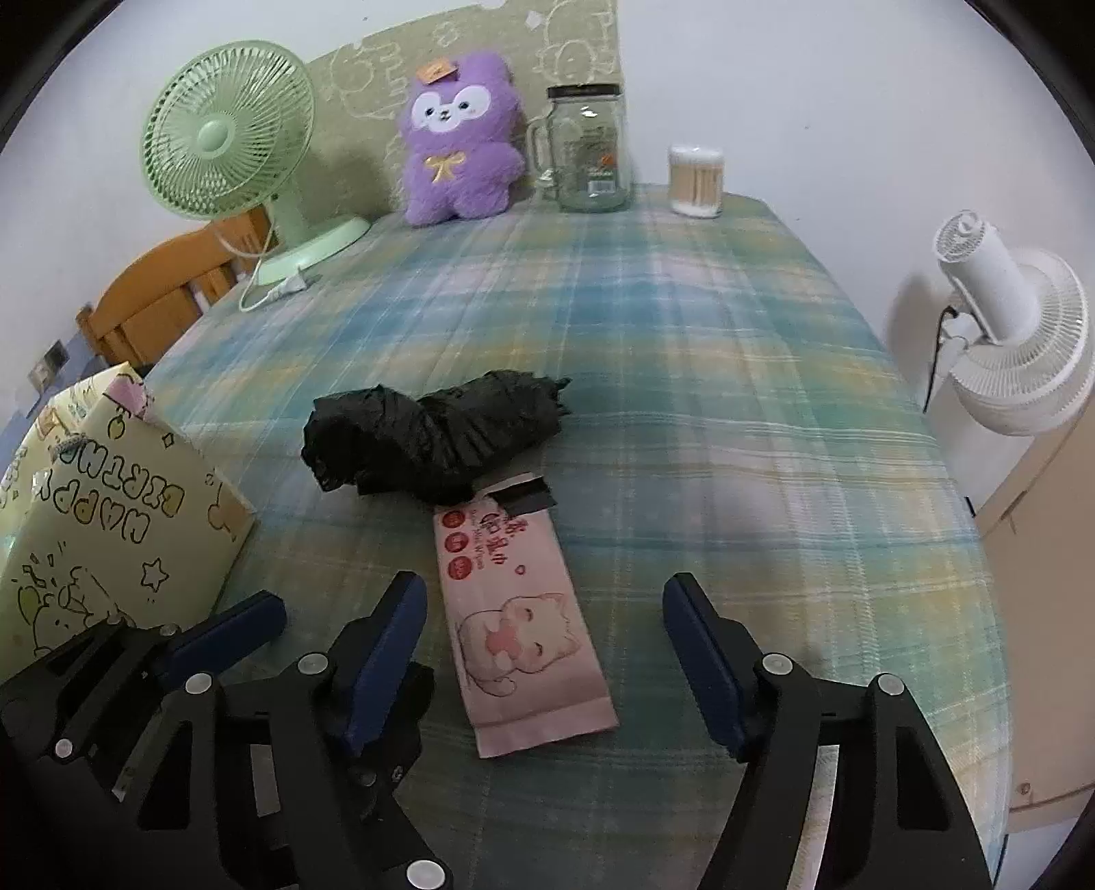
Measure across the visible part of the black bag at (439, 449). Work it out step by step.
Actual span: about 4.2 cm
Endpoints: (432, 393), (446, 504)
Apparent span = sqrt((446 - 432)^2 + (504 - 393)^2) = 112 px
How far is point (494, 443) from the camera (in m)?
0.153
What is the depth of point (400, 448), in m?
0.137
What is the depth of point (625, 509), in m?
0.149
